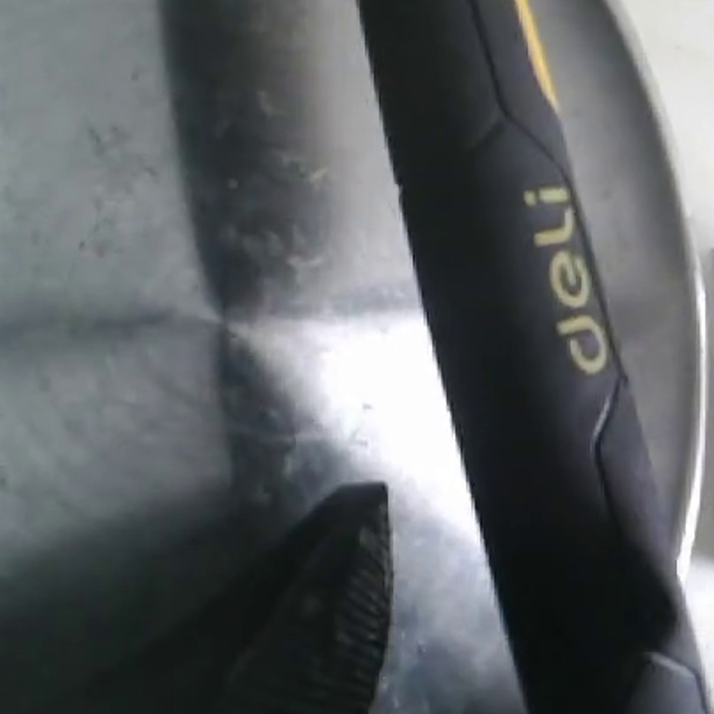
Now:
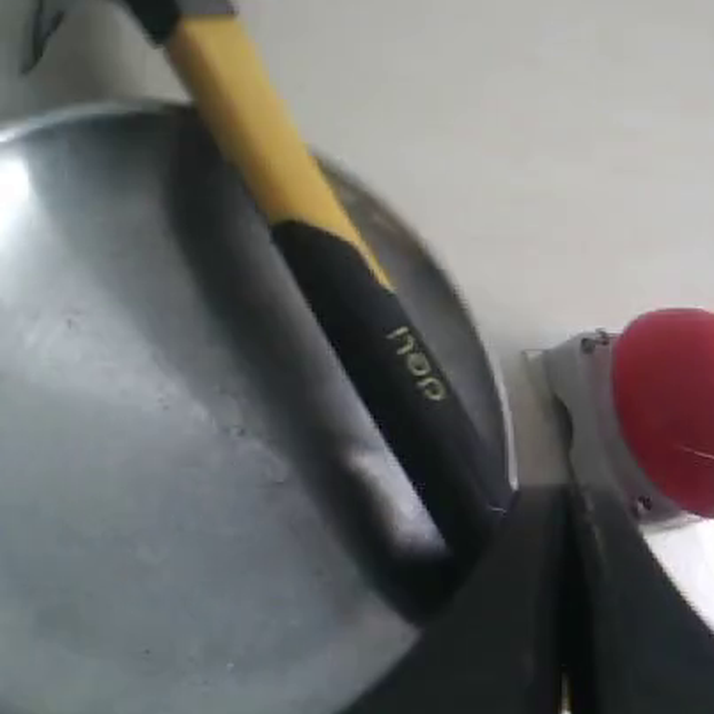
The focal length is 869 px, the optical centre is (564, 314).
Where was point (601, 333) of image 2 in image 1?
out of view
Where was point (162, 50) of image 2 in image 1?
out of view
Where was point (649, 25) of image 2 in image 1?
out of view
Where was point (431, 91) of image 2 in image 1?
out of view
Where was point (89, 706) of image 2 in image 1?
out of view
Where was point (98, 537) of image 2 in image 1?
out of view
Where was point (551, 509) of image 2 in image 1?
on the gripper
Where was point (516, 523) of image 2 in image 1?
on the gripper
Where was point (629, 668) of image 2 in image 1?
on the gripper
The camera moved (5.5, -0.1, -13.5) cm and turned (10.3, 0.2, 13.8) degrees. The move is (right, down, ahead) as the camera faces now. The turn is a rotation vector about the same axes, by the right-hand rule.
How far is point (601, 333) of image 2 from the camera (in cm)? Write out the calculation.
Same point in image 1: out of view, so can't triangulate
Depth: about 35.2 cm
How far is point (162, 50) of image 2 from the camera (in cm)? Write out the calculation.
Same point in image 1: out of view, so can't triangulate
Depth: about 26.1 cm
